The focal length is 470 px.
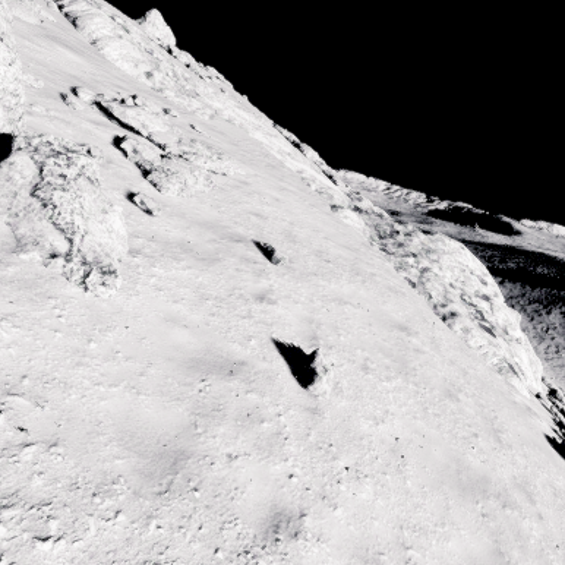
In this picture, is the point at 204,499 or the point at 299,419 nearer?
the point at 204,499

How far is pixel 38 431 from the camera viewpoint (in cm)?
404

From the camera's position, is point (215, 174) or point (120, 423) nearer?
point (120, 423)

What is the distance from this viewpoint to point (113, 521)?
3.76m

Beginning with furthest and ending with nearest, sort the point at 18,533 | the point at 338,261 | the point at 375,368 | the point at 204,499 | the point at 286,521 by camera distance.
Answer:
1. the point at 338,261
2. the point at 375,368
3. the point at 286,521
4. the point at 204,499
5. the point at 18,533

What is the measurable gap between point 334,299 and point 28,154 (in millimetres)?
6204

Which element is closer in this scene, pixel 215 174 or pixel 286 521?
pixel 286 521

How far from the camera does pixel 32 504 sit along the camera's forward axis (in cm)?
356

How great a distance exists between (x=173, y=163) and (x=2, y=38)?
405cm

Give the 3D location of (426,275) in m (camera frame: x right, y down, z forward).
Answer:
(5.12, -0.28, 16.39)

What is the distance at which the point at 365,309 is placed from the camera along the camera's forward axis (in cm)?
1056

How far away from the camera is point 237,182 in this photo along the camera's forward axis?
43.6 feet

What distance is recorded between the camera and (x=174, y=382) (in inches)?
211

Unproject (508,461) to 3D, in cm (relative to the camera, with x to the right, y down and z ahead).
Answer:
(407, 318, 853)

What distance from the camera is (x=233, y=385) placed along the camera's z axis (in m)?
5.89

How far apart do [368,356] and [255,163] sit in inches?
398

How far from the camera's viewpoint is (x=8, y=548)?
10.7 ft

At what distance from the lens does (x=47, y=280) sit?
5578mm

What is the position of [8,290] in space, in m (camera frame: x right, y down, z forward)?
(-2.91, 0.06, 5.12)

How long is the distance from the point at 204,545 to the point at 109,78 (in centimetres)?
1440

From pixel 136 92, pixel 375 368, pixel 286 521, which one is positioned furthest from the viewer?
pixel 136 92

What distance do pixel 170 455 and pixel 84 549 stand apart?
3.70 feet

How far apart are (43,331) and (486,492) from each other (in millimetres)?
6426
